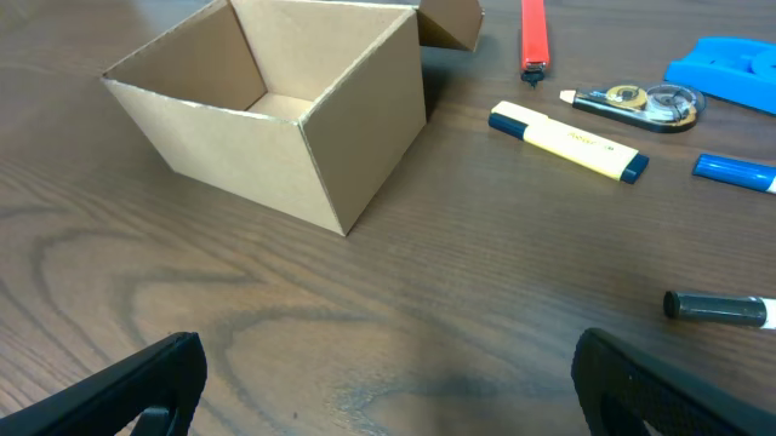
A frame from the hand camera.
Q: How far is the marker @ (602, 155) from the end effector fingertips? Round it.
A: About 10 inches.
